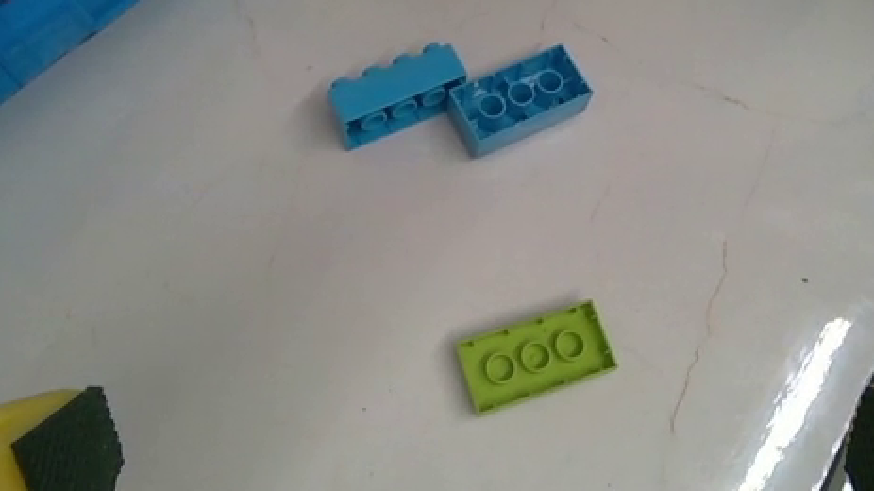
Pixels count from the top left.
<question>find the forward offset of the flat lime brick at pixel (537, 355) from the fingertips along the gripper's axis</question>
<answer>Around 181 millimetres forward.</answer>
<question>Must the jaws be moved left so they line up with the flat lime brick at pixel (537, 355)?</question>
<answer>no</answer>
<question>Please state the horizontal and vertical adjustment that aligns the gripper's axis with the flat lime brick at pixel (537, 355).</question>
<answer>It's 28 millimetres right and 146 millimetres down in the gripper's frame.</answer>
